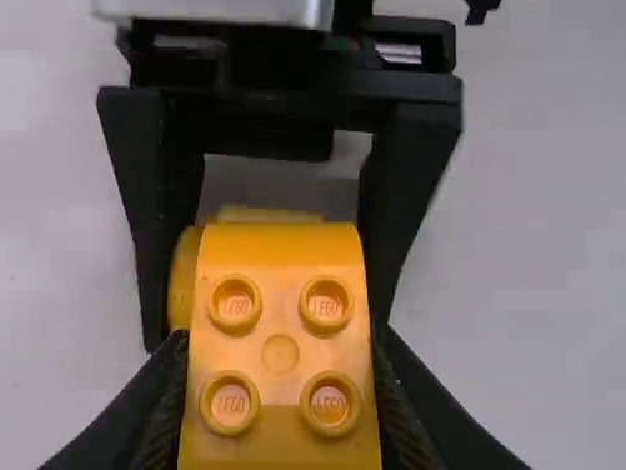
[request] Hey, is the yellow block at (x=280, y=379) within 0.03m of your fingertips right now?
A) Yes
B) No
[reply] A
